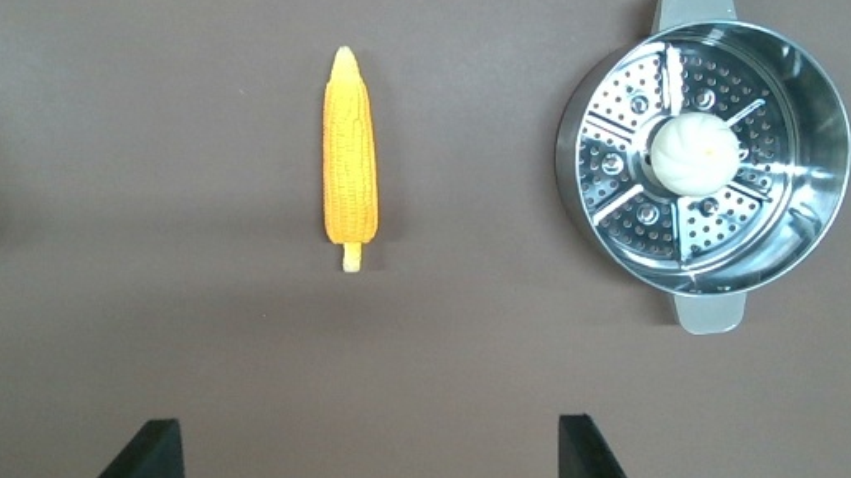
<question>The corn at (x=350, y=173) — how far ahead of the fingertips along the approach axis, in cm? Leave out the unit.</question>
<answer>42.8</answer>
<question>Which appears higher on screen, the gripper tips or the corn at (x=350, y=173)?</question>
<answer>the corn at (x=350, y=173)</answer>
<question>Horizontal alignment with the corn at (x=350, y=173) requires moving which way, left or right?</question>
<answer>left</answer>
